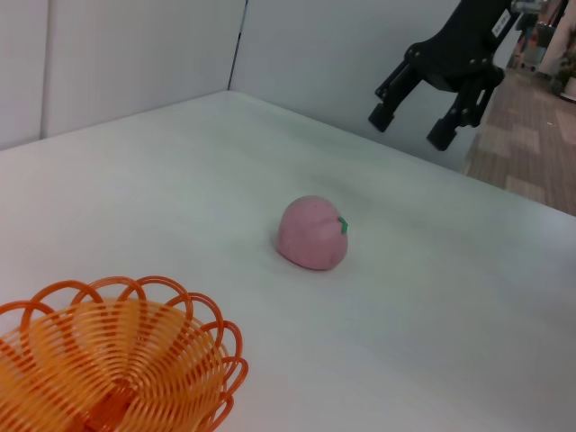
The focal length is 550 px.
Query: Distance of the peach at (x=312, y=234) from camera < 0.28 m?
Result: no
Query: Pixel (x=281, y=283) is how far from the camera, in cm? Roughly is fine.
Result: 42 cm from the camera.
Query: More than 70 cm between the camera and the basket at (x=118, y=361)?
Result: no
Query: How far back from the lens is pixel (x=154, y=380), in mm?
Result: That's 294 mm.
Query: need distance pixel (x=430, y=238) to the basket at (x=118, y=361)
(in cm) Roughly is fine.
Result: 36 cm or so.
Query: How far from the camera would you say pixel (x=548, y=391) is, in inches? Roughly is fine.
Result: Approximately 15 in.
